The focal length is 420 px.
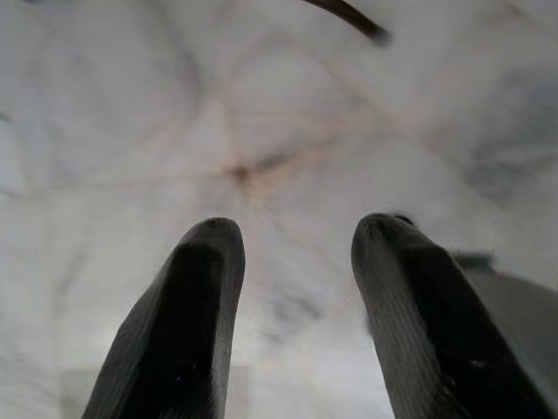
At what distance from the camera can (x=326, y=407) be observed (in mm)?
649

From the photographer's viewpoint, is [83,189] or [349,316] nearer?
[349,316]

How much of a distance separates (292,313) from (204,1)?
23.58 inches

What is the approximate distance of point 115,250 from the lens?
73.4cm

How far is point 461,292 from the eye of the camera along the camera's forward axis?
6.6 cm

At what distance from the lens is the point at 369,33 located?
64.5 centimetres

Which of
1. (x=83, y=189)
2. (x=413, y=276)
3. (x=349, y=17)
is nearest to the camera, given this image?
(x=413, y=276)

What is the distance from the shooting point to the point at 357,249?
0.323ft

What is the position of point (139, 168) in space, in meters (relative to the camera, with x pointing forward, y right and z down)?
(0.738, -0.256, -0.075)

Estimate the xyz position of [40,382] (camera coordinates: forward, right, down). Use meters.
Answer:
(0.761, -0.455, 0.330)

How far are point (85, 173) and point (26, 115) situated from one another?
17.4 centimetres

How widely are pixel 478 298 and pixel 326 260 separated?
0.593 meters

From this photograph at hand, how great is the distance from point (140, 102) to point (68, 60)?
0.578 ft

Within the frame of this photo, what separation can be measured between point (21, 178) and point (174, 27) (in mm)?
412

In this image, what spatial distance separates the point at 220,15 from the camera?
0.758m

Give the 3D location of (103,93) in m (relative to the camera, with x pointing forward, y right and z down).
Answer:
(0.768, -0.339, -0.224)

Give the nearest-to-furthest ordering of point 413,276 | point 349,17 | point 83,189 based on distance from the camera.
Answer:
point 413,276 → point 349,17 → point 83,189

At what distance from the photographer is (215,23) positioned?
75.8 centimetres

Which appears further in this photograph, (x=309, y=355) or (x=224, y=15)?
(x=224, y=15)

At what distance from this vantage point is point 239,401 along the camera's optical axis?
0.668 meters

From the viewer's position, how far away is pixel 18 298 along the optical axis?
765mm

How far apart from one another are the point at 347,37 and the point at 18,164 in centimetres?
65.4
